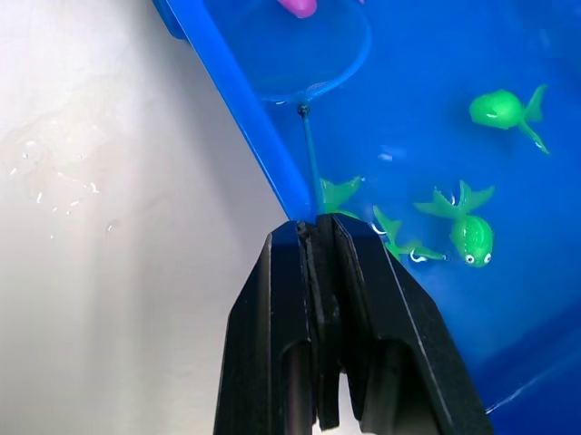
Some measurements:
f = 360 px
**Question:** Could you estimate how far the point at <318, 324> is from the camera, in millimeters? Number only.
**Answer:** 63

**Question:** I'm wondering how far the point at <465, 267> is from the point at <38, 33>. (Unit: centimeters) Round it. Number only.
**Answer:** 26

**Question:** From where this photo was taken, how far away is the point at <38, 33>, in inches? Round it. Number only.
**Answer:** 8

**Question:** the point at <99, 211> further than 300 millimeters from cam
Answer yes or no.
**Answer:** No.

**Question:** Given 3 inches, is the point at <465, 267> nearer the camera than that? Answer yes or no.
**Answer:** No.

